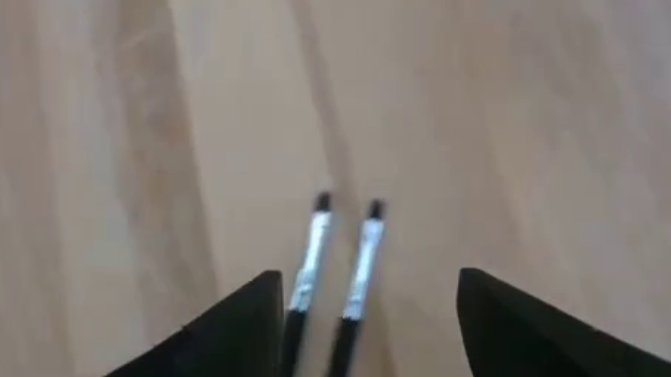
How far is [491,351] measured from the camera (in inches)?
3.42

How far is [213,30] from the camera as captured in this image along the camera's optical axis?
162 mm

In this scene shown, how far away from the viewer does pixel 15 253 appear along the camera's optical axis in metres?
0.144

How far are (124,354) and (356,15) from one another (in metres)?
0.131

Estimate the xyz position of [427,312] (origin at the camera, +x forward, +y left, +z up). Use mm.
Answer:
(142, -27, -37)

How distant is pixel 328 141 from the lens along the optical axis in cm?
15.4

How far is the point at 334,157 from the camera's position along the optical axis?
0.153m

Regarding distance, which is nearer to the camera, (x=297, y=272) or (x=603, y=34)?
(x=297, y=272)

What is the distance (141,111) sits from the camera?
15.5cm

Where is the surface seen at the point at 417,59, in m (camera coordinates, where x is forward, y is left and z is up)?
(0.161, -0.027, 0.042)

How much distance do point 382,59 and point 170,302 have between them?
102mm

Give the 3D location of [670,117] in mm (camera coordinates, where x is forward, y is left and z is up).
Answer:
(158, -108, 23)

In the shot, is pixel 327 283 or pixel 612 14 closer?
pixel 327 283

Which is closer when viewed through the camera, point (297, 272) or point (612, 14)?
point (297, 272)

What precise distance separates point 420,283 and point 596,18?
108 mm

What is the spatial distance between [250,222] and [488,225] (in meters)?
0.073

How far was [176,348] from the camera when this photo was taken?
67 millimetres

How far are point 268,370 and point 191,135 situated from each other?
3.59 inches

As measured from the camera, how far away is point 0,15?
163 mm

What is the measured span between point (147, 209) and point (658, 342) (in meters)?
0.159

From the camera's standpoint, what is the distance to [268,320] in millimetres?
84
